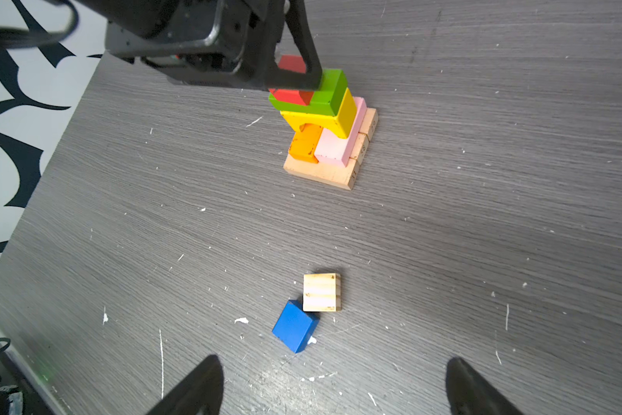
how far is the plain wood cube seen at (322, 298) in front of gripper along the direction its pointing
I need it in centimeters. roughly 10.6 cm
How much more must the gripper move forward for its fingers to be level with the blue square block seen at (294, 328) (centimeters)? roughly 9.7 cm
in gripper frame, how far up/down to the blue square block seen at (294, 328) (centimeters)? 8.7 cm down
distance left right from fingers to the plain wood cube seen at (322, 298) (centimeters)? 0.7 cm to the left
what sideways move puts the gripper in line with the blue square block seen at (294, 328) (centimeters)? 3.1 cm to the left
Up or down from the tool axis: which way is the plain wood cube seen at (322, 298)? down
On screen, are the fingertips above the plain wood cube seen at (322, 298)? no
